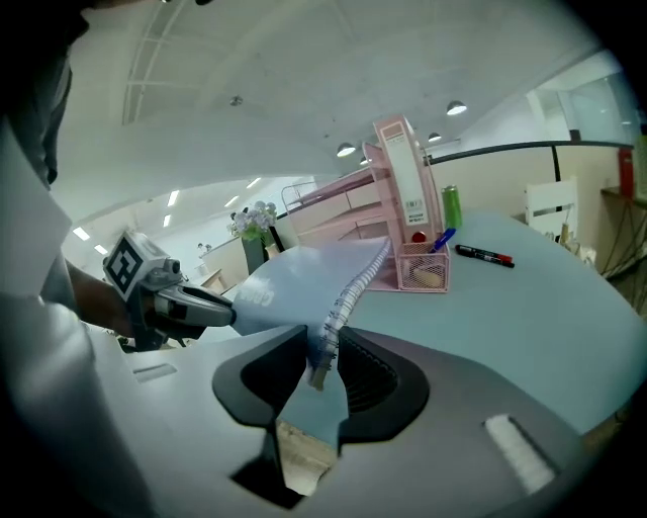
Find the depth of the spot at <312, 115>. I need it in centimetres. 312.7
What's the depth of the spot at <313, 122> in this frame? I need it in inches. 134.2
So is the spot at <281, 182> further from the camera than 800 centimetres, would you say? no
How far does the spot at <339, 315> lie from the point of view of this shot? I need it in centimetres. 10.5
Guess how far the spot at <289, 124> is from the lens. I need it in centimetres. 319.9
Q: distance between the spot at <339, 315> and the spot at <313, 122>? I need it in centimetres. 488.5
